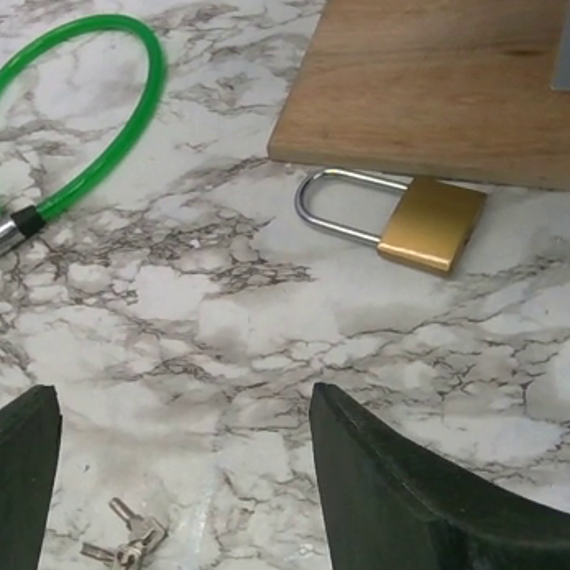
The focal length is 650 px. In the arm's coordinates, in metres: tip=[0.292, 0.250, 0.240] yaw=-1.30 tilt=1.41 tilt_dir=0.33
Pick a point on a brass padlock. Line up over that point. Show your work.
Brass padlock: at (437, 214)
Where the gripper would land: (344, 558)
Offset right in the image ≈ 0.081 m
Offset up in the image ≈ 0.185 m
Image right, in the arm's axes = (cos(yaw), sin(yaw)) = (cos(-1.30), sin(-1.30)) = (0.267, -0.964)
Image up, in the arm's axes = (-sin(yaw), cos(yaw)) = (0.964, 0.267)
Move = offset right × image right + offset up × image up = 0.081 × (0.267, -0.964) + 0.185 × (0.964, 0.267) = (0.200, -0.029) m
New position = tip + move = (0.292, 0.250) + (0.200, -0.029) = (0.492, 0.221) m
Length of the move = √(0.200² + (-0.029)²) = 0.202 m
Lined up to begin with (within 0.02 m)? 0.202 ≥ 0.02, so no
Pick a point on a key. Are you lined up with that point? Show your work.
Key: at (148, 531)
Where the gripper would land: (344, 558)
Offset right in the image ≈ -0.110 m
Offset up in the image ≈ 0.022 m
Image right, in the arm's axes = (cos(yaw), sin(yaw)) = (cos(-1.30), sin(-1.30)) = (0.267, -0.964)
Image up, in the arm's axes = (-sin(yaw), cos(yaw)) = (0.964, 0.267)
Move = offset right × image right + offset up × image up = -0.110 × (0.267, -0.964) + 0.022 × (0.964, 0.267) = (-0.008, 0.112) m
New position = tip + move = (0.292, 0.250) + (-0.008, 0.112) = (0.284, 0.362) m
Length of the move = √((-0.008)² + 0.112²) = 0.112 m
Lined up (within 0.02 m)? 0.112 ≥ 0.02, so no
